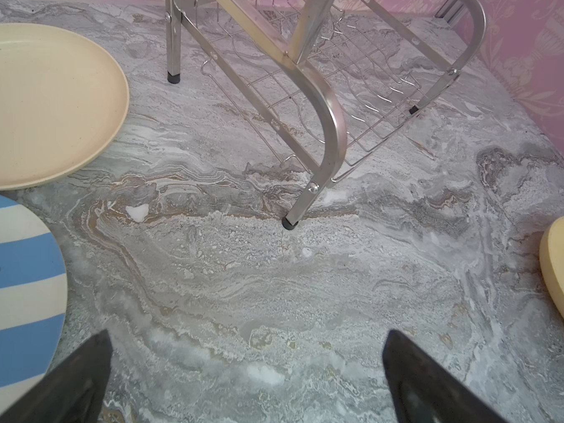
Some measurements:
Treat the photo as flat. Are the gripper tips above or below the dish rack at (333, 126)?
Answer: The gripper tips appear below the dish rack at (333, 126) in the photo.
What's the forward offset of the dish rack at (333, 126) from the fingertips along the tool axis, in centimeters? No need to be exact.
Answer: 13 centimeters ahead.
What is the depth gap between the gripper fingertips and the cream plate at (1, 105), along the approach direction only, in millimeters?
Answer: 234 millimeters along the approach axis.
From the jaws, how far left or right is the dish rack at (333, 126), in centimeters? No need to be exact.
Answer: Roughly 6 centimeters right.
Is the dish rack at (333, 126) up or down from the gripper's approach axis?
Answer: Shift up.
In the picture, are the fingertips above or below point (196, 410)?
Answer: In the picture, the fingertips are above point (196, 410).
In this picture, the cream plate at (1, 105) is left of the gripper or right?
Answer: Left, I think.
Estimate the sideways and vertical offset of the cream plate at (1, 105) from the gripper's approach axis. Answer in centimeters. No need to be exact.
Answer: You'd move 25 centimeters left and 3 centimeters up.
